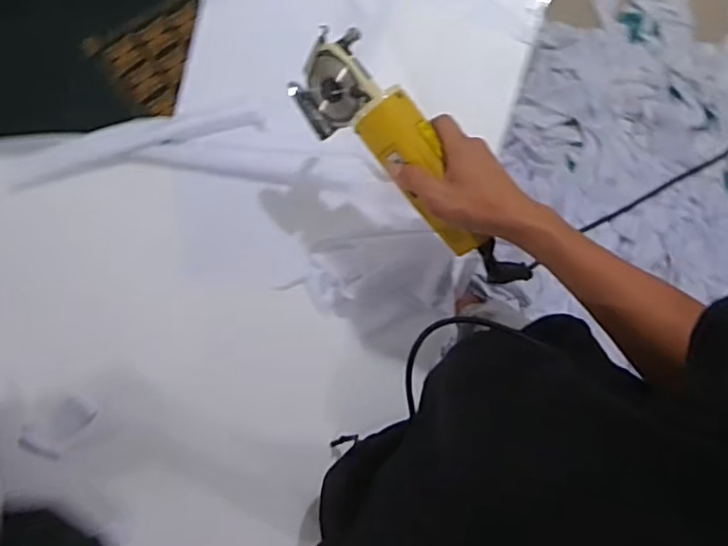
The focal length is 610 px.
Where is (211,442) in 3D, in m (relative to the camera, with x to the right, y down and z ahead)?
(-0.182, 0.203, 0.724)

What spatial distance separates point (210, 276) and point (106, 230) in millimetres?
135

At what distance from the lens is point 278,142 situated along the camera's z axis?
747mm

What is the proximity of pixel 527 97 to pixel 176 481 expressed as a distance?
123.1 centimetres

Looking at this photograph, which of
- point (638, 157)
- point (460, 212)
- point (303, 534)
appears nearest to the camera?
point (460, 212)

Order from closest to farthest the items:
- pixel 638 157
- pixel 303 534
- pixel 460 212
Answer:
pixel 460 212
pixel 303 534
pixel 638 157

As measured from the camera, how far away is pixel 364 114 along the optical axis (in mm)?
568

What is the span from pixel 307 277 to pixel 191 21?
357 mm

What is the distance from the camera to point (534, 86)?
4.931 feet

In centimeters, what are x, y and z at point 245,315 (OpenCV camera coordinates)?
(-14.2, 5.1, 73.0)

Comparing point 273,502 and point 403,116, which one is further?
point 273,502

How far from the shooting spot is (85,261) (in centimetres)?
72.3

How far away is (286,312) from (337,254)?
0.306 ft

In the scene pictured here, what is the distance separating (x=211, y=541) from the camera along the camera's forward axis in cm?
71.9

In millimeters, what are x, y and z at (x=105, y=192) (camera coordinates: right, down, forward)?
(-309, -96, 724)

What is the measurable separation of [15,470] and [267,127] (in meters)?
0.506

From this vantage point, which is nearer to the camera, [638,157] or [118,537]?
[118,537]

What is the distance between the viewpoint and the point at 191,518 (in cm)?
71.7

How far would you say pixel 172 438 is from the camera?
71.7 centimetres

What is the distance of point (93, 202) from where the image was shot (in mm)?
722

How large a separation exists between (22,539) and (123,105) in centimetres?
51.1

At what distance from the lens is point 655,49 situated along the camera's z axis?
1.498 metres

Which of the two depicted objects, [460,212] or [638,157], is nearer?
[460,212]
